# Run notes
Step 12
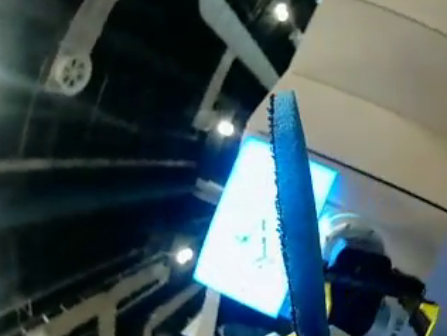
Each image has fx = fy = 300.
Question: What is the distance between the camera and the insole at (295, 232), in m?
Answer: 0.07 m

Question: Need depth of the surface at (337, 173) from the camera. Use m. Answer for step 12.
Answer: 1.78 m

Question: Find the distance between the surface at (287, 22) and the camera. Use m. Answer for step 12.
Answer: 4.90 m

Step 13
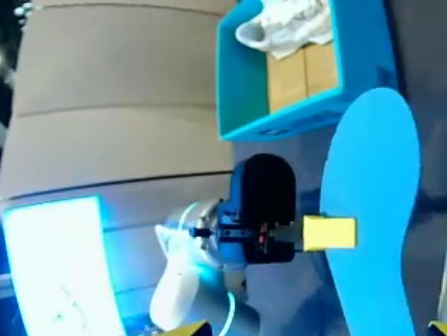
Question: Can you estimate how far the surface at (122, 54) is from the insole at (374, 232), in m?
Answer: 2.30 m

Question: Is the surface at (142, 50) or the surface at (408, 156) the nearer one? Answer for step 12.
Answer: the surface at (408, 156)

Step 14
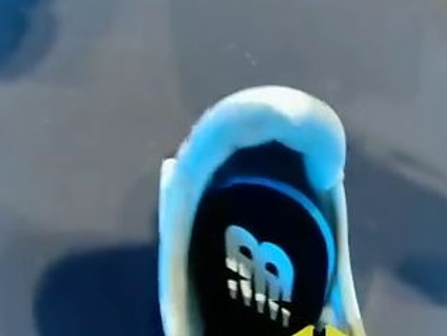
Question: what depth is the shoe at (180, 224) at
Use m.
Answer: 0.10 m

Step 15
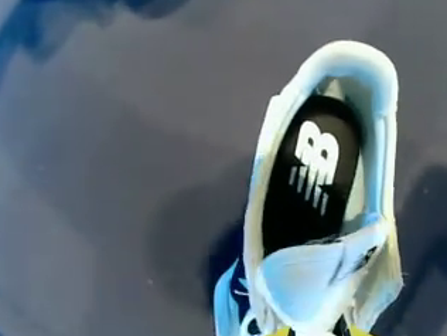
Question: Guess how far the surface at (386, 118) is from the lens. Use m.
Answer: 0.13 m

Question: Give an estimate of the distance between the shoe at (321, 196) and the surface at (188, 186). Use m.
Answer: 0.11 m

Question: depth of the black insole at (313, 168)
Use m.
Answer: 0.19 m

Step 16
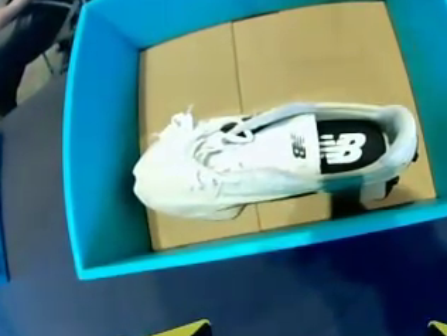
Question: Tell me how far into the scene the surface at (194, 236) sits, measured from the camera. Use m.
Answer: 0.36 m

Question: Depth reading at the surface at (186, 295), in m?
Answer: 0.35 m

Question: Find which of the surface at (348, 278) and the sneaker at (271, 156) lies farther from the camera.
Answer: the surface at (348, 278)

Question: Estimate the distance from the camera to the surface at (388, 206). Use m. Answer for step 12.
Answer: 1.70 m

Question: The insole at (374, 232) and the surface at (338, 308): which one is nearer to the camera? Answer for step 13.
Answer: the insole at (374, 232)

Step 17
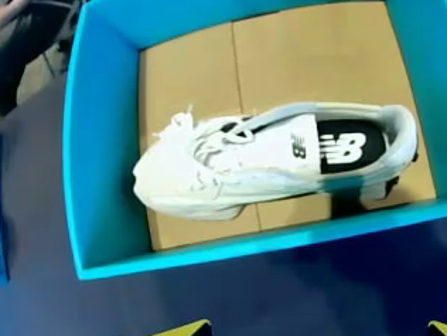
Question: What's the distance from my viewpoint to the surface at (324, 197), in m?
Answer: 0.32 m

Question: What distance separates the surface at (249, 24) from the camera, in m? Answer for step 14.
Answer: 0.21 m

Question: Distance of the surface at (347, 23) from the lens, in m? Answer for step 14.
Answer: 0.23 m

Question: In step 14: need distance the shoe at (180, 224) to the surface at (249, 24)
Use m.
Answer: 0.17 m

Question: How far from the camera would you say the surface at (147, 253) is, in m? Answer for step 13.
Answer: 1.90 m

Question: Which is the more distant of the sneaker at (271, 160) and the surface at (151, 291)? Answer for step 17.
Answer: the surface at (151, 291)

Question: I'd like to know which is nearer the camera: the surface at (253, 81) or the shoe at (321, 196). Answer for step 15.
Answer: the shoe at (321, 196)

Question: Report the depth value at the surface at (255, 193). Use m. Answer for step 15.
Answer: 0.15 m

